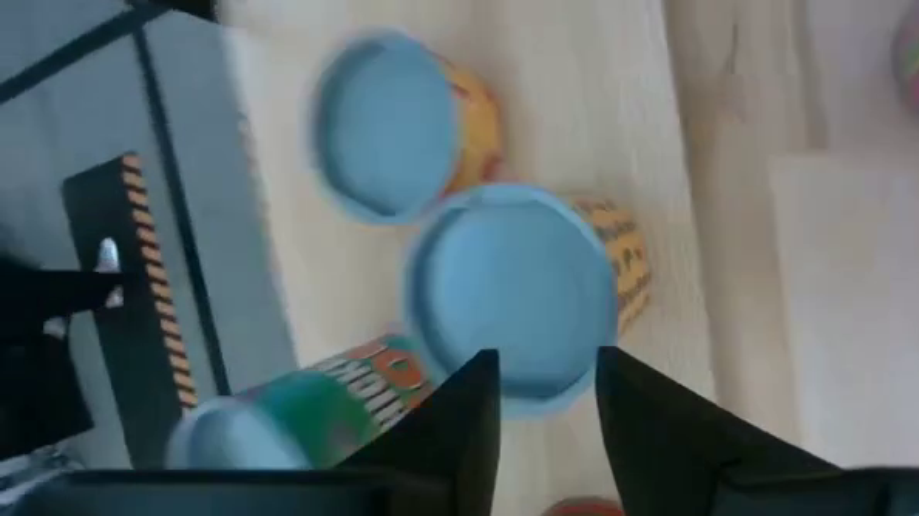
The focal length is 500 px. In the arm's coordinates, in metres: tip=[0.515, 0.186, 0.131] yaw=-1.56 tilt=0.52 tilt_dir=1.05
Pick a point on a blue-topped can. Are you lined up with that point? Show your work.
Blue-topped can: pixel (510, 294)
Spot straight below the gripper: (587, 342)
Gap right in the picture ≈ -0.022 m
Gap up in the picture ≈ 0.013 m
Picture right, in the arm's axes = (cos(yaw), sin(yaw)) = (cos(-1.56), sin(-1.56)) = (0.011, -1.000)
Picture up, in the arm's axes = (-sin(yaw), cos(yaw)) = (1.000, 0.011)
Move = gap right × picture right + gap up × picture up = -0.022 × (0.011, -1.000) + 0.013 × (1.000, 0.011) = (0.013, 0.022) m
Target = tip + move = (0.515, 0.186) + (0.013, 0.022) = (0.528, 0.208) m
Distance to move = √(0.013² + 0.022²) = 0.026 m
Lined up (within 0.02 m)? 0.026 ≥ 0.02, so no
